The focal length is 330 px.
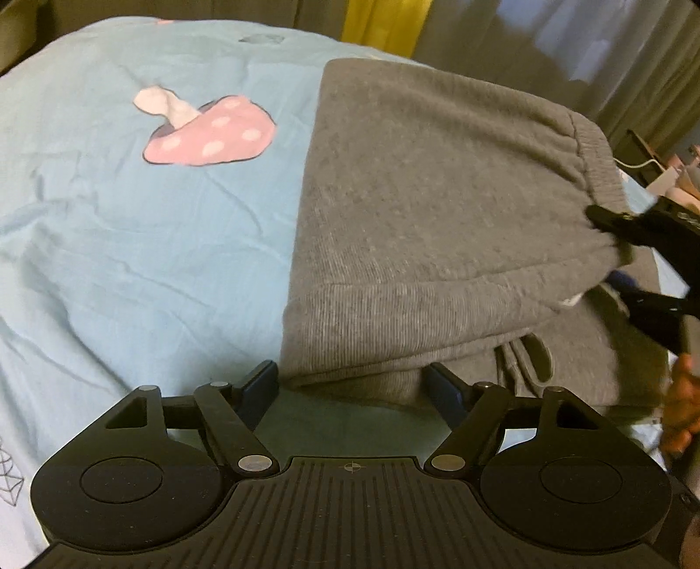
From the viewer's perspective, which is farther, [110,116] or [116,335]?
[110,116]

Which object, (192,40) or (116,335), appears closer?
(116,335)

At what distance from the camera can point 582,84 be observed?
0.995 meters

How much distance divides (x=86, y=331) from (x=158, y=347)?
0.047 metres

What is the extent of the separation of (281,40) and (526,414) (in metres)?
0.529

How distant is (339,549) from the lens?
0.040m

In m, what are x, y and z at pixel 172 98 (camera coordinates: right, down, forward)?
(-0.175, -0.187, 0.242)

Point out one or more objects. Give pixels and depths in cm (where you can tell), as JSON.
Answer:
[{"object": "small white tag", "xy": [571, 301]}, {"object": "light blue bedsheet", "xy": [110, 245], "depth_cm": 17.2}, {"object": "grey pants", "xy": [420, 228]}]

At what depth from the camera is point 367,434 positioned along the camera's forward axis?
160 mm

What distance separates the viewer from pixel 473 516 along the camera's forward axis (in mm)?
45

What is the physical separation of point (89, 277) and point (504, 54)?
57.30 inches

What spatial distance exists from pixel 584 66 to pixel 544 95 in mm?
275

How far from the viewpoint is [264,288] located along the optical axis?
0.620 feet

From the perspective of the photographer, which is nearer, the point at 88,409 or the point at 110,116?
the point at 88,409

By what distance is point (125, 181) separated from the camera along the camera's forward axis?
198mm

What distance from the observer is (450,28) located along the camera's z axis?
0.850 m

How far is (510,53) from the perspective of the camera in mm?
948

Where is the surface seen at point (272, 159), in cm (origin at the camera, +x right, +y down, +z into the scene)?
(-6.3, -10.3, 23.8)
